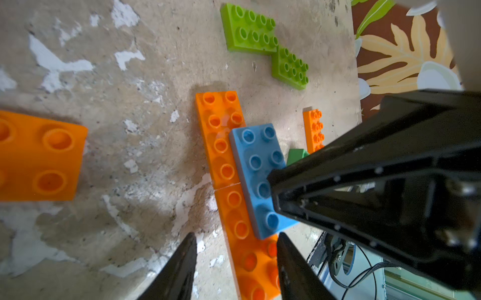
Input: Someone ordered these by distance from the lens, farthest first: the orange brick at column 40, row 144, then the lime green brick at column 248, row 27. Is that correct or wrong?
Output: wrong
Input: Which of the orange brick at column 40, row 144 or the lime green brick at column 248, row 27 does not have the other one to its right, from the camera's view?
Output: the lime green brick
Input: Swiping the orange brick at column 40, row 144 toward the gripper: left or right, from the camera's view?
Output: right
